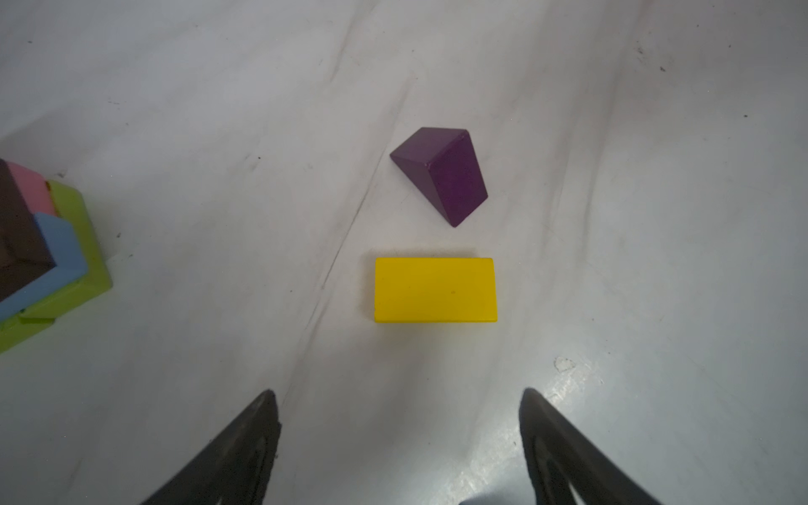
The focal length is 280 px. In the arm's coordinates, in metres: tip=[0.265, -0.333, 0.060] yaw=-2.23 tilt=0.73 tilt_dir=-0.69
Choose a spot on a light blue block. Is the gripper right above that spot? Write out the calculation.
Light blue block: at (68, 270)
Where the gripper would land: (394, 381)
Error right in the picture ≈ -0.149 m
Error up in the picture ≈ 0.049 m
Picture right, in the arm's axes = (cos(yaw), sin(yaw)) = (cos(-2.23), sin(-2.23)) = (-0.612, -0.790)
Picture up, in the arm's axes = (-sin(yaw), cos(yaw)) = (0.790, -0.612)
Move = error right × picture right + error up × picture up = -0.149 × (-0.612, -0.790) + 0.049 × (0.790, -0.612) = (0.130, 0.088) m
Target = tip + move = (0.265, -0.333) + (0.130, 0.088) = (0.395, -0.245) m
Distance to move = √(0.130² + 0.088²) = 0.157 m
Lined up (within 0.02 m)? 0.157 ≥ 0.02, so no
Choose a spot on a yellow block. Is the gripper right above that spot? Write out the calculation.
Yellow block: at (427, 290)
Where the gripper would land: (394, 381)
Error right in the picture ≈ 0.017 m
Error up in the picture ≈ 0.042 m
Picture right, in the arm's axes = (cos(yaw), sin(yaw)) = (cos(-2.23), sin(-2.23)) = (-0.612, -0.790)
Picture up, in the arm's axes = (-sin(yaw), cos(yaw)) = (0.790, -0.612)
Move = error right × picture right + error up × picture up = 0.017 × (-0.612, -0.790) + 0.042 × (0.790, -0.612) = (0.023, -0.039) m
Target = tip + move = (0.265, -0.333) + (0.023, -0.039) = (0.288, -0.372) m
Distance to move = √(0.023² + (-0.039)²) = 0.045 m
Lined up (within 0.02 m)? 0.045 ≥ 0.02, so no
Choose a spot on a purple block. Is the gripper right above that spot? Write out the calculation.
Purple block: at (436, 158)
Where the gripper would land: (394, 381)
Error right in the picture ≈ 0.021 m
Error up in the picture ≈ 0.101 m
Picture right, in the arm's axes = (cos(yaw), sin(yaw)) = (cos(-2.23), sin(-2.23)) = (-0.612, -0.790)
Picture up, in the arm's axes = (-sin(yaw), cos(yaw)) = (0.790, -0.612)
Move = error right × picture right + error up × picture up = 0.021 × (-0.612, -0.790) + 0.101 × (0.790, -0.612) = (0.067, -0.078) m
Target = tip + move = (0.265, -0.333) + (0.067, -0.078) = (0.332, -0.411) m
Distance to move = √(0.067² + (-0.078)²) = 0.103 m
Lined up (within 0.02 m)? 0.103 ≥ 0.02, so no
